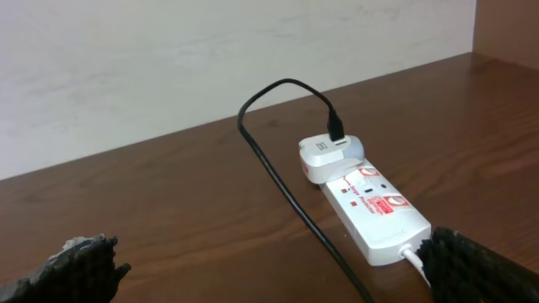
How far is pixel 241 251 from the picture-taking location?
1.051 ft

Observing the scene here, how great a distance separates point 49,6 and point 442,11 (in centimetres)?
69.4

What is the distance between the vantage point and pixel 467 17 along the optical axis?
0.627 m

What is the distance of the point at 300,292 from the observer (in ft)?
0.881

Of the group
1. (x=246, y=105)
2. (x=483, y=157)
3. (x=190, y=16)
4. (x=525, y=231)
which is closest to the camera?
(x=525, y=231)

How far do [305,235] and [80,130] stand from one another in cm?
47.2

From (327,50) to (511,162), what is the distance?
13.93 inches

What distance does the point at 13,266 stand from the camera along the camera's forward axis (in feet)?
1.220

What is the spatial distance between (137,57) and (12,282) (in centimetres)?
36.5

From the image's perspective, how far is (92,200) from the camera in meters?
0.460

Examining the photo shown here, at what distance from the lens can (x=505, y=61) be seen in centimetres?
59.2

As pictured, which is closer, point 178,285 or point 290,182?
point 178,285

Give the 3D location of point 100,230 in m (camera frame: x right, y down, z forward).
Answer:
(-0.217, 0.101, 0.396)

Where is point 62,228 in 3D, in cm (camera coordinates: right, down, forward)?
(-28.1, 10.4, 41.5)

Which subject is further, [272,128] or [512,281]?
[272,128]

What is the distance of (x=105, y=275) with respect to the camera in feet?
0.289

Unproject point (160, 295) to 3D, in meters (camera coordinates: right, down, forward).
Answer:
(-0.103, 0.136, 0.295)

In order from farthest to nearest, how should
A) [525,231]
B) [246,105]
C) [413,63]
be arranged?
[413,63] > [246,105] > [525,231]

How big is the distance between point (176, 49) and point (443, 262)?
21.13 inches

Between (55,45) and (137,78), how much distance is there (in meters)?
0.132

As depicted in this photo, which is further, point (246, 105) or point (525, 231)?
point (246, 105)

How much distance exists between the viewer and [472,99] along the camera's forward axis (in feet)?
1.621

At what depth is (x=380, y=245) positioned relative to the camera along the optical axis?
10.50 inches
